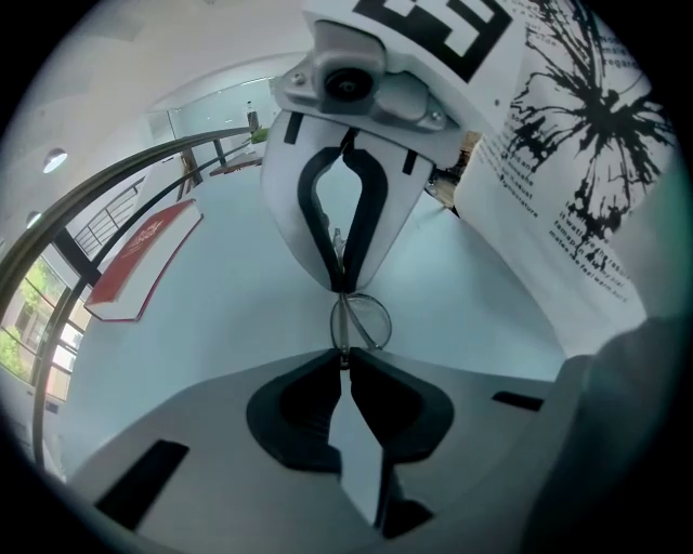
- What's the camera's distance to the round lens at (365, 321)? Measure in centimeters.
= 14.6
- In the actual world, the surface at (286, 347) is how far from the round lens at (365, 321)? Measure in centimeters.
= 7.4
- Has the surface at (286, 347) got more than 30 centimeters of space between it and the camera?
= no
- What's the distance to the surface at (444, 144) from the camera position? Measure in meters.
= 0.090
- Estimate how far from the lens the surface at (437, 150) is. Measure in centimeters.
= 9.2
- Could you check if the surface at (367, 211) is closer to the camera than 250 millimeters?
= yes
